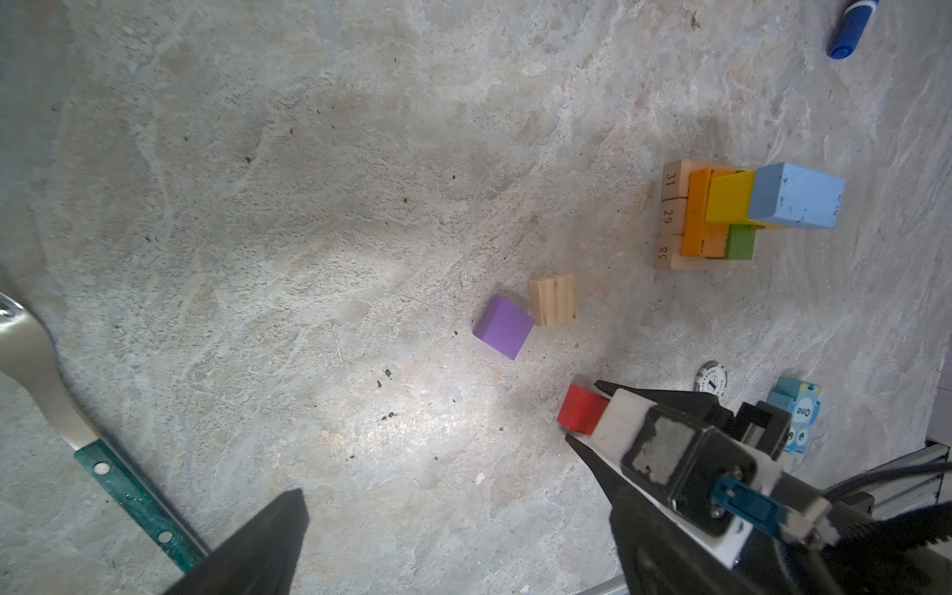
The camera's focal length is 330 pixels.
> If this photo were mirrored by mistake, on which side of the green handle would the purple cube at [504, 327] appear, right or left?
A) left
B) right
A
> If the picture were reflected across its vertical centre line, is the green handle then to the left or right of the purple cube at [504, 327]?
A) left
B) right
B
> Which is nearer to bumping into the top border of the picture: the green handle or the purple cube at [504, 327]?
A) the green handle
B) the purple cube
B
